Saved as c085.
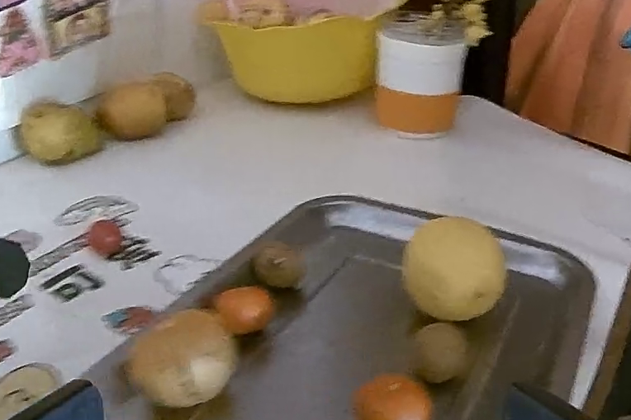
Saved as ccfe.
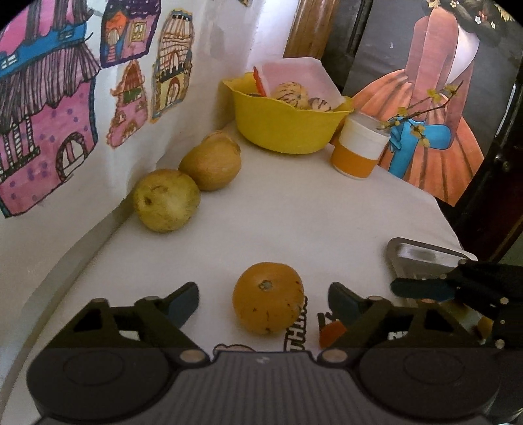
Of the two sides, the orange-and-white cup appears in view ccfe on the right.
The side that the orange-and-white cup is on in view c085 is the right.
